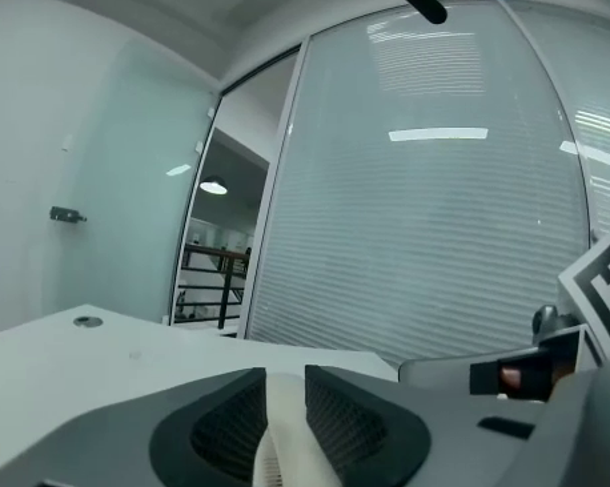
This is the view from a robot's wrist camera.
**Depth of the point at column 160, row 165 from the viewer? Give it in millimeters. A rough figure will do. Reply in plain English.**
The picture puts the point at column 160, row 165 at a depth of 1108 mm.

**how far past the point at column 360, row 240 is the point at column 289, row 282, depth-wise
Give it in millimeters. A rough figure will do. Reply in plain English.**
How much farther the point at column 289, row 282 is than the point at column 360, row 240 from the camera: 109 mm.

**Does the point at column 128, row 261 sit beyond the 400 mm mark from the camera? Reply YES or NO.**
YES.

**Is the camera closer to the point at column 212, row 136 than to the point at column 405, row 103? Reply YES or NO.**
NO.

